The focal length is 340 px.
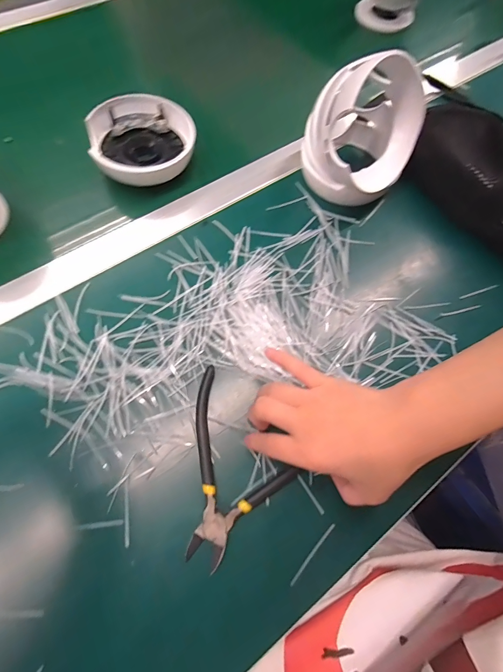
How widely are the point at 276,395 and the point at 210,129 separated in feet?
2.04

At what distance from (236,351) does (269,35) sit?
1.925 ft

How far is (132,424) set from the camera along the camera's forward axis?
28.8 cm

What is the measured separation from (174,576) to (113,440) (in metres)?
0.12

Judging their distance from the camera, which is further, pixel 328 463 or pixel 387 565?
pixel 387 565

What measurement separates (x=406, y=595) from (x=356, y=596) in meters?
0.04

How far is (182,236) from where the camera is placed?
0.37 m

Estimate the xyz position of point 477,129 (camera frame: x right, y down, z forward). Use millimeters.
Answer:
(241, -220, 358)

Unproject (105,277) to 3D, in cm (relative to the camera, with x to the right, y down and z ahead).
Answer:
(-14.8, -5.9, 34.0)

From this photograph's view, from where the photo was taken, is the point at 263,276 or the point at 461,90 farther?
the point at 461,90

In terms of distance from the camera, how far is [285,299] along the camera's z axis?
1.131 feet

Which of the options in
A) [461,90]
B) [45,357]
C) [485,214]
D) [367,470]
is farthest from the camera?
[461,90]

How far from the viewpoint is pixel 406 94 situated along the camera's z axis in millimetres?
344

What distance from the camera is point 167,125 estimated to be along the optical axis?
40.4 centimetres

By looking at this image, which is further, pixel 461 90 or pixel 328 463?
pixel 461 90

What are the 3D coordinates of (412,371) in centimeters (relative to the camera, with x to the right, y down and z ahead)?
(15.7, 3.5, 32.7)

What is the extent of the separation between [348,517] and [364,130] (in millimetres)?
436

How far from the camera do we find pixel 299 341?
32.7 cm

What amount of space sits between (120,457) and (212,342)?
126 millimetres

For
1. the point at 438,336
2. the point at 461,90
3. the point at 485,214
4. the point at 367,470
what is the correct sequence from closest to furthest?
1. the point at 367,470
2. the point at 438,336
3. the point at 485,214
4. the point at 461,90

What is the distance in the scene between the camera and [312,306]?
0.34m

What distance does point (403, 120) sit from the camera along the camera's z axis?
35.7cm

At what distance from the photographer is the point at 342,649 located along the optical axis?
285mm
